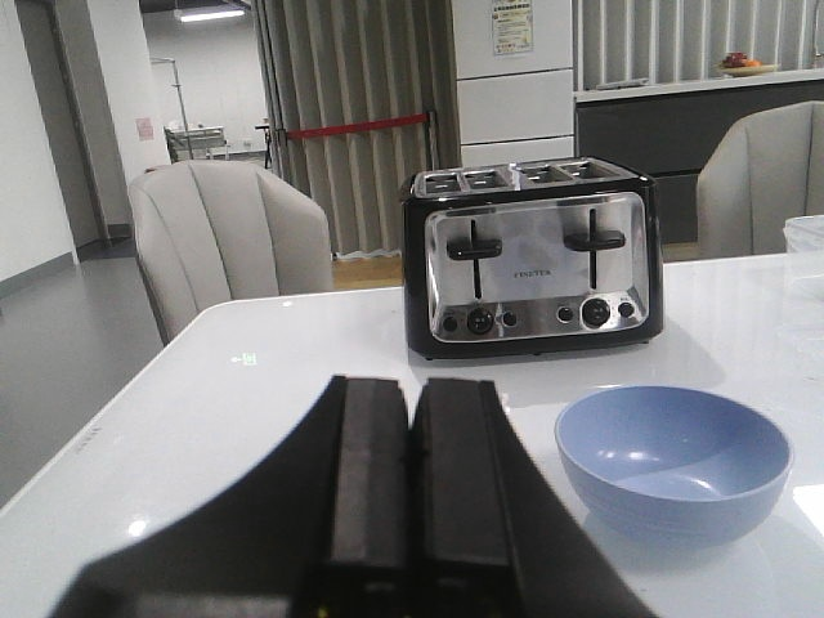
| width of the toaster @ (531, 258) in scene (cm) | 25 |
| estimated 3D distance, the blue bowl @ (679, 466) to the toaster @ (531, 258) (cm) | 25 |
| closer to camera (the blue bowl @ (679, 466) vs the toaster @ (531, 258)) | blue bowl |
